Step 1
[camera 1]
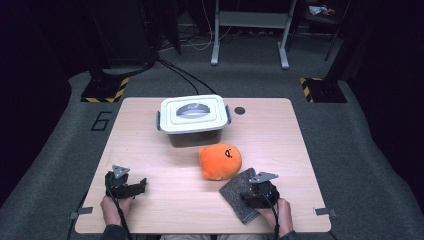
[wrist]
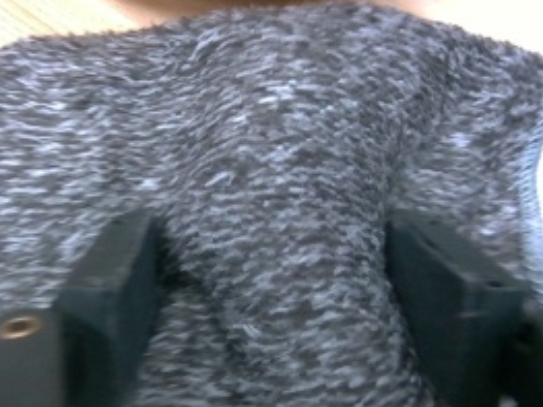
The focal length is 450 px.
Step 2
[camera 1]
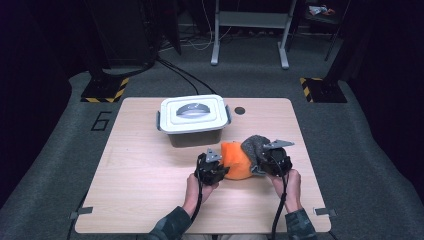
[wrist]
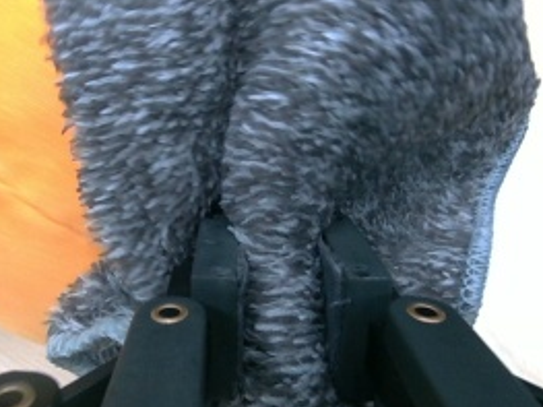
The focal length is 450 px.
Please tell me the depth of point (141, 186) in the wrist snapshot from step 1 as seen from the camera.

10.1 centimetres or so.

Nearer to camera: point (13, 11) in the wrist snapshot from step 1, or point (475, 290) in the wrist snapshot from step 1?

The closer one is point (475, 290) in the wrist snapshot from step 1.

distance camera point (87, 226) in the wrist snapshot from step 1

That's 9.4 centimetres.

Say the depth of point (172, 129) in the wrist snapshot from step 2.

Point (172, 129) in the wrist snapshot from step 2 sits about 8.4 centimetres away.

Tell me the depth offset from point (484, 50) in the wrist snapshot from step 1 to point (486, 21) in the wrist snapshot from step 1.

2.4 centimetres behind.

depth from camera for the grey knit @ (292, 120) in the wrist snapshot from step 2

I'd estimate 8.3 centimetres.

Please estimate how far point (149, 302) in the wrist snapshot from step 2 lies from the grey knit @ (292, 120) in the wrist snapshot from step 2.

My estimate is 4.1 centimetres.

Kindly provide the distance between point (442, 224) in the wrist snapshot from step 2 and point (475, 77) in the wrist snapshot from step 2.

It's about 3.5 centimetres.

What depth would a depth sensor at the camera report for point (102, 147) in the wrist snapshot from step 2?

Depth: 8.2 centimetres.

